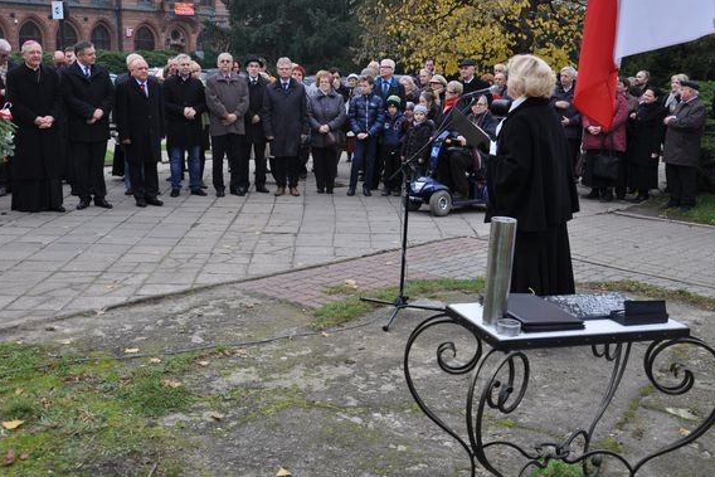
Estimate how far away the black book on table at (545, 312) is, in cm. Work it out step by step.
Opposite edges: (506, 315), (576, 316)
Physical size ~ 28.0 cm
Size in pixels = sqrt((576 - 506)**2 + (316 - 315)**2) = 70 px
Focal length ~ 760 px
Distance from the camera = focal length * physical size / size in pixels = 760 * 28.0 / 70 = 304.0 cm
